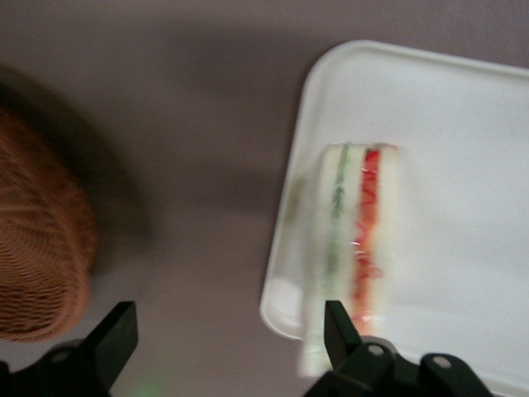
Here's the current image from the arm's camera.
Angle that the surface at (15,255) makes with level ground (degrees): 1
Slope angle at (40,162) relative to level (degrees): 75
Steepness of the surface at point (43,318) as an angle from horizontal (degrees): 55
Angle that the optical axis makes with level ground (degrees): 60
